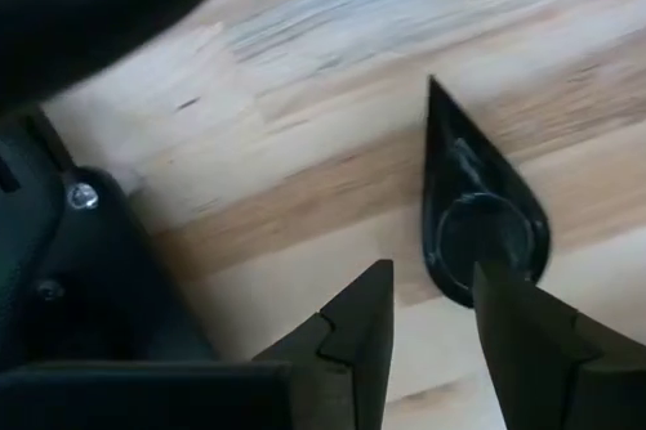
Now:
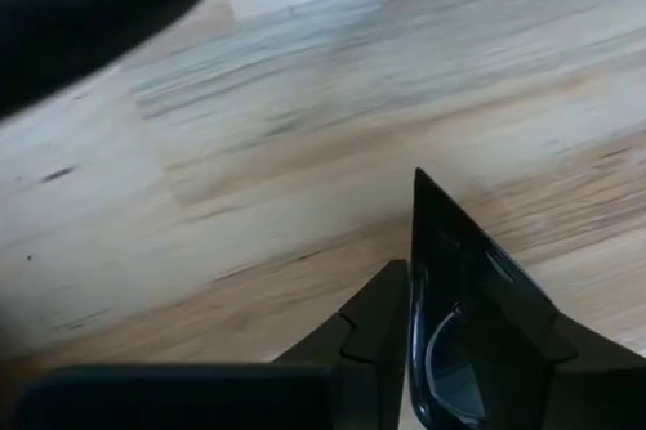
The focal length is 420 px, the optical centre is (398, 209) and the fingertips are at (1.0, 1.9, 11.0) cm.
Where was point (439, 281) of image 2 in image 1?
[444, 181]
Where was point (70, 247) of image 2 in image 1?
[196, 154]
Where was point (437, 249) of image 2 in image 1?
[443, 157]
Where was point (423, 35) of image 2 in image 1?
out of view
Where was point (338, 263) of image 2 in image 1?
[374, 162]
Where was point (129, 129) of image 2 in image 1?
[229, 70]
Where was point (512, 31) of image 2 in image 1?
out of view
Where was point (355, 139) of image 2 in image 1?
[381, 68]
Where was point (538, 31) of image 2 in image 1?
out of view
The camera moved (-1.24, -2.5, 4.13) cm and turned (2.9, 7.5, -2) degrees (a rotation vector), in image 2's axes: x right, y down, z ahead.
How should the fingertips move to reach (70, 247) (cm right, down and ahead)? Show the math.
Match in image 1: (196, 154)
Lens distortion: small
With the camera's turn undone = (196, 154) rotated by (-2.9, -7.5, 2) degrees = (127, 164)
Shift in y = 164 - 247 = -83 px
Pixels from centre = 164 - 209 = -45 px
Depth = (focal length * move down - pixels from centre * move ahead) / shift = (420 * (-2.5) - (-45) * 4.13) / (-83) = (-1050 - (-185.85)) / (-83) = -864.15 / (-83) = 10.4 cm
Right of the camera ~ -8.3 cm
Down from the camera ~ 1.0 cm
From the fingertips = (right, down, depth) - fingertips = (-8.3, 1.0, 10.4) - (1.0, 1.9, 11.0) = (-9.3, -0.9, -0.6) cm
Would the fingertips close on that exact spot? no
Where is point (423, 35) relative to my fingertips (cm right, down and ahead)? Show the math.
Match in image 1: out of view, so can't triangulate
Estimated depth ~ 10.3 cm
Right of the camera = (x - centre x) * depth / focal length = (423 - 398) * 10.3 / 420 = 0.6 cm
Down from the camera = (y - centre y) * depth / focal length = (35 - 209) * 10.3 / 420 = -4.3 cm
From the fingertips = (right, down, depth) - fingertips = (0.6, -4.3, 10.3) - (1.0, 1.9, 11.0) = (-0.4, -6.2, -0.7) cm
Would the fingertips close on that exact spot? no
